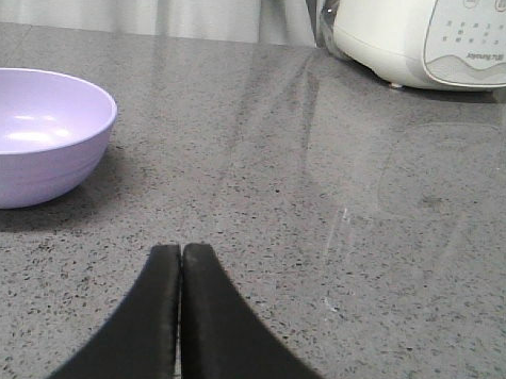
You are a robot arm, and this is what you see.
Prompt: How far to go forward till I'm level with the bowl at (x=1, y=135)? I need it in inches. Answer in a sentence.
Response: The along-axis distance from the fingertips to the bowl at (x=1, y=135) works out to 10 in.

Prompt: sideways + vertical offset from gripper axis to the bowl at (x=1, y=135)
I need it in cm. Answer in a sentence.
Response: Aligning the claw with the bowl at (x=1, y=135) in the gripper's frame takes 13 cm left and 5 cm down.

